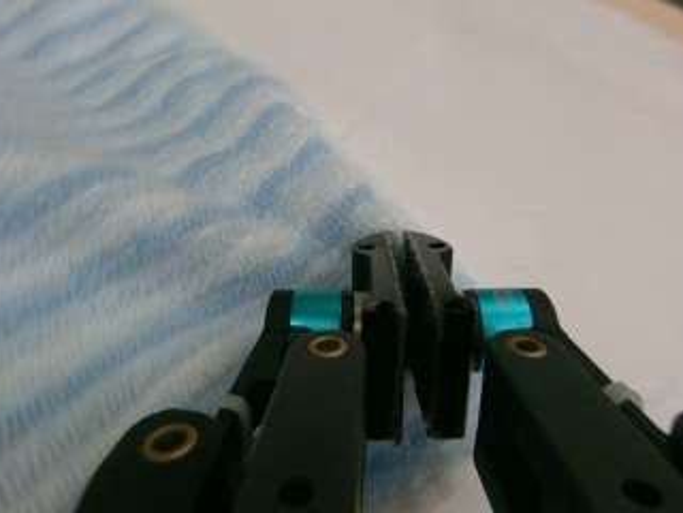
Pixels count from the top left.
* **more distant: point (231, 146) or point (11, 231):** point (231, 146)
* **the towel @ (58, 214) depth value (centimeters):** 14
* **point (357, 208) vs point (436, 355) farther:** point (357, 208)
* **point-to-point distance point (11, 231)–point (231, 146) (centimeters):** 7
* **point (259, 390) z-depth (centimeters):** 7
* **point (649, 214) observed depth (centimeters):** 17
